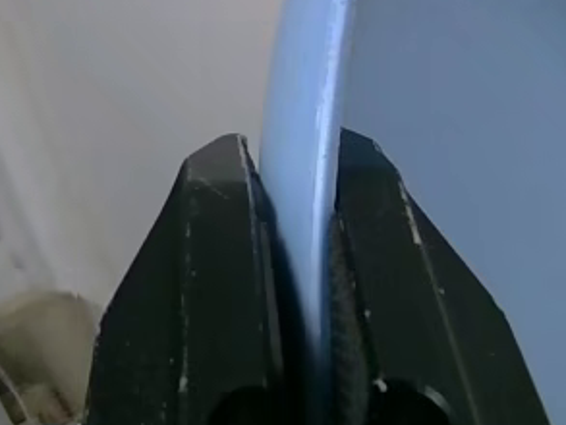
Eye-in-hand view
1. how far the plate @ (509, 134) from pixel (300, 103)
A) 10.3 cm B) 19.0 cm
A) 10.3 cm
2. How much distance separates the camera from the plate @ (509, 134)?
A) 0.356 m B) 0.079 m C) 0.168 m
C) 0.168 m
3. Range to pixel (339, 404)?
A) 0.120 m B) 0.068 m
B) 0.068 m
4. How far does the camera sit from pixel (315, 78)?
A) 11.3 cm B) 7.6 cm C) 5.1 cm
B) 7.6 cm
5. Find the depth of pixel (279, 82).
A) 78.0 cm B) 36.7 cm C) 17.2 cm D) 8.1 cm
D) 8.1 cm
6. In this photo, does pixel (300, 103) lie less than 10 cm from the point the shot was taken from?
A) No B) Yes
B) Yes
